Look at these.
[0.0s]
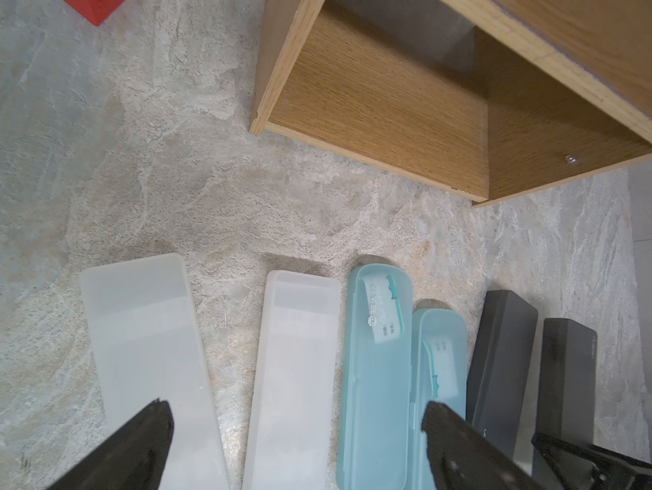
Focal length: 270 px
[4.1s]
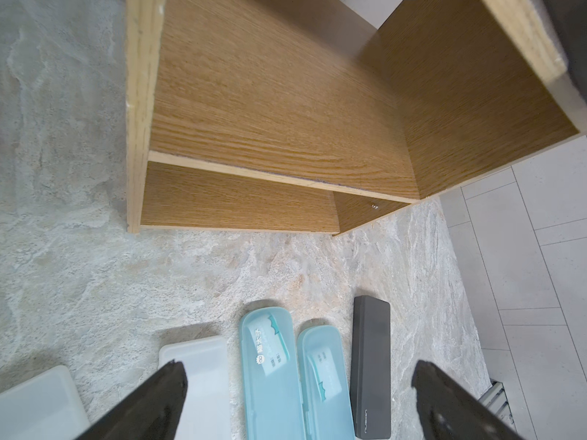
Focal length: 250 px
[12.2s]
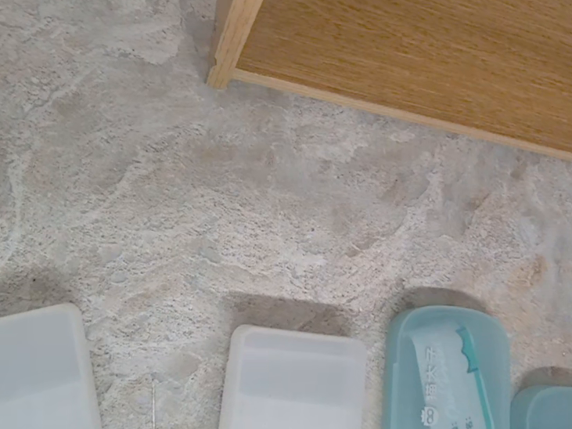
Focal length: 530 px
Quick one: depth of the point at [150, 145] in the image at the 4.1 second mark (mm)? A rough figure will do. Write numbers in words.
One hundred fifty-one millimetres
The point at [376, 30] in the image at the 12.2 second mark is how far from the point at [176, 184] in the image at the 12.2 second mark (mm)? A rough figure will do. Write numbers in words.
One hundred thirty-nine millimetres
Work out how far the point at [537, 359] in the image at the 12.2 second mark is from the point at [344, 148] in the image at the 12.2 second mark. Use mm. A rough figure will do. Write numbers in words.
One hundred seventy-five millimetres
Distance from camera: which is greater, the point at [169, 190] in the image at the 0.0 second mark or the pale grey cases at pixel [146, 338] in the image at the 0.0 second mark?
The point at [169, 190] in the image at the 0.0 second mark
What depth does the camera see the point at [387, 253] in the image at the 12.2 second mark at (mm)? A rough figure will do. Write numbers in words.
Three hundred five millimetres
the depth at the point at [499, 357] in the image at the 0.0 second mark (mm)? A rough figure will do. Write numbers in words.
Three hundred forty-nine millimetres
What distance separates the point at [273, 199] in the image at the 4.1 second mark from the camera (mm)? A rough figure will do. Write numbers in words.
Three hundred sixty-seven millimetres
